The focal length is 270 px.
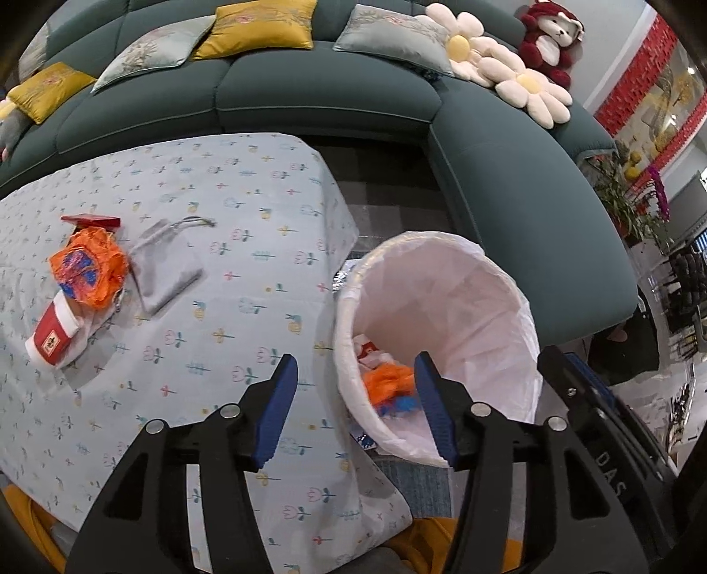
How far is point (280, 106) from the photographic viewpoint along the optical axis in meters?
0.636

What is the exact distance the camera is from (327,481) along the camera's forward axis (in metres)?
0.194

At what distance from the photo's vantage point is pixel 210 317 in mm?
236

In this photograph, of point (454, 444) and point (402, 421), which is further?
point (402, 421)

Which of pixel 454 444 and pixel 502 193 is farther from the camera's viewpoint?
pixel 502 193

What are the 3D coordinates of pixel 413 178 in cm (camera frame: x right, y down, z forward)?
(24.7, -45.3, 105.7)

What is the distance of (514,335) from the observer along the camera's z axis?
0.971 feet

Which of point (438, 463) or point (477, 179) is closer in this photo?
point (438, 463)

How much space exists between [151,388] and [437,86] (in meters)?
1.126

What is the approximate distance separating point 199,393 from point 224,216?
19.9 cm

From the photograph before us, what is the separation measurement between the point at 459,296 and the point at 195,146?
0.467m

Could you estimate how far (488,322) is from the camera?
1.136 feet

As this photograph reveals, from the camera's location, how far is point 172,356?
0.689 feet

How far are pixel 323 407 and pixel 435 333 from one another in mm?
270

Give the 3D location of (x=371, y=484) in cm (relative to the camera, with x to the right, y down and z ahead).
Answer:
(2.3, 25.9, 28.8)

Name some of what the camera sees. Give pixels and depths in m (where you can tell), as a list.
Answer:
- teal sofa (309, 93): 0.627 m
- red-and-white paper cup (53, 331)
- white bag (464, 283): 0.350 m
- grey pouch (166, 270): 0.238 m
- orange plastic bag (389, 380): 0.335 m
- red wrapper (91, 220)

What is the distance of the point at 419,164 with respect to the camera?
1109 millimetres

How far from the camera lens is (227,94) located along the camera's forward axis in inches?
22.55
